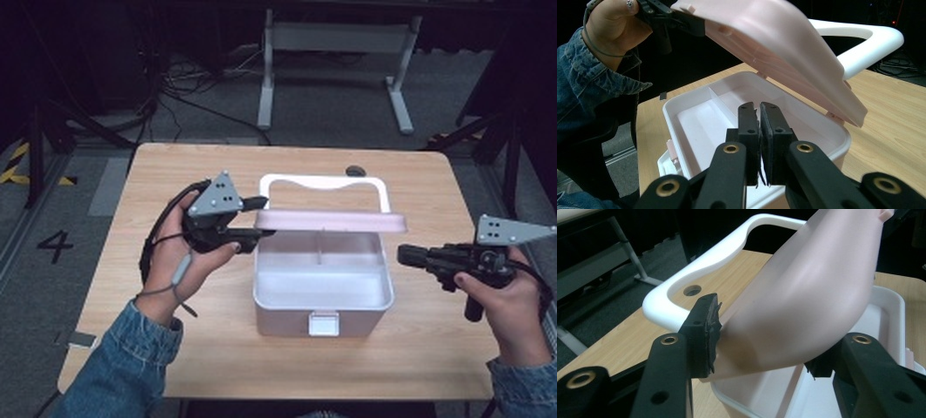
(1) Along the viewing direction, how far away is the spot at pixel [691, 247]? Tell me briefly.
Solution: Somewhere near 152.0 cm.
(2) Measure the lid at [809, 296] to the spot at pixel [622, 380], straight line. Tell me briefly.
Solution: Somewhere around 7.3 cm.
(3) I'd like the distance from the camera to the lid at [809, 296]. Tell me briefly.
Solution: Estimated at 6.6 cm.
